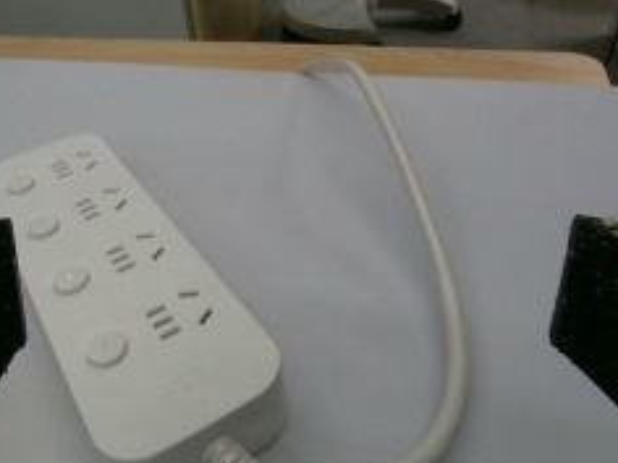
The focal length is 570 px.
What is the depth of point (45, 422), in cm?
21.5
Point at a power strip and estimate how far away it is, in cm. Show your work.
Pixel: (127, 289)
Edge pixels: (58, 357), (227, 286)
Size in the image = sqrt((227 - 58)**2 + (357 - 286)**2) = 183 px
Actual size ~ 6.6 cm
Distance = focal length * actual size / size in the image = 570 * 6.6 / 183 = 20.6 cm
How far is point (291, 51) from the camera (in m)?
0.499
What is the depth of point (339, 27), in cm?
174.9
